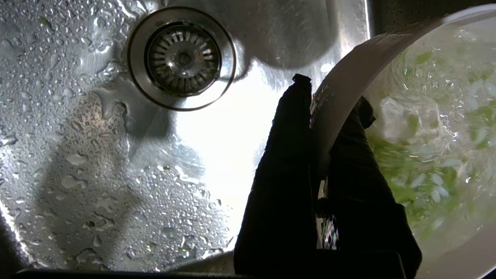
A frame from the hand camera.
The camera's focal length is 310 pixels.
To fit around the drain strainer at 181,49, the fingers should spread 11.5 centimeters.
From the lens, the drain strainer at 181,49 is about 35.5 centimeters away.
